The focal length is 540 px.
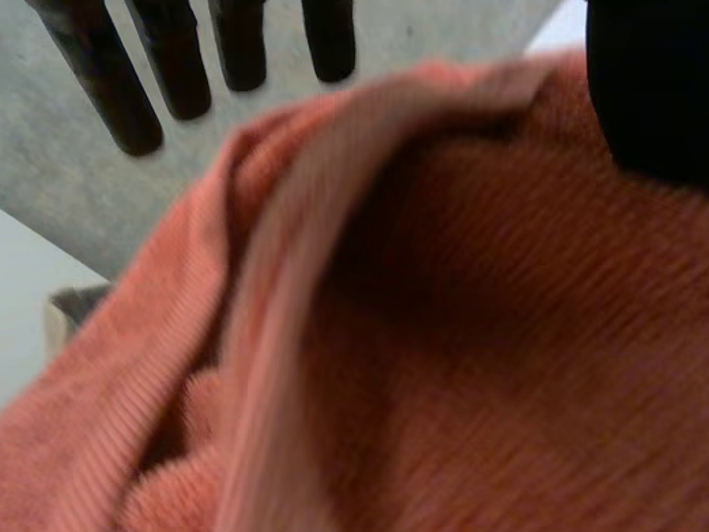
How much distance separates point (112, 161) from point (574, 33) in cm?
42.0

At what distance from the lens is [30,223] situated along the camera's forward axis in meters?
0.47

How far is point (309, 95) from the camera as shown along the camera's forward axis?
495 millimetres

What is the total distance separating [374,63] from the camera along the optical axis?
50.1 centimetres

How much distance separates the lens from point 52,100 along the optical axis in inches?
17.63

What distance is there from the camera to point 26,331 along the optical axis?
393 millimetres

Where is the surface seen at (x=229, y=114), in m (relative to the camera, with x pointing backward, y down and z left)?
(-0.483, -0.139, 0.115)

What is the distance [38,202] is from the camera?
0.46 meters

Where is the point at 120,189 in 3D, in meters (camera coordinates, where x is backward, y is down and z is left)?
(-0.477, -0.070, 0.214)

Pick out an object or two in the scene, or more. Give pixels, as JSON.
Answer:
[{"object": "orange towel", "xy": [444, 368]}]

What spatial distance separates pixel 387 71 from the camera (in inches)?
19.89

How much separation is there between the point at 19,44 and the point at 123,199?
0.501 ft

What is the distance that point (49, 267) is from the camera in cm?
43.9

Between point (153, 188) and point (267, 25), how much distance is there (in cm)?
18.2
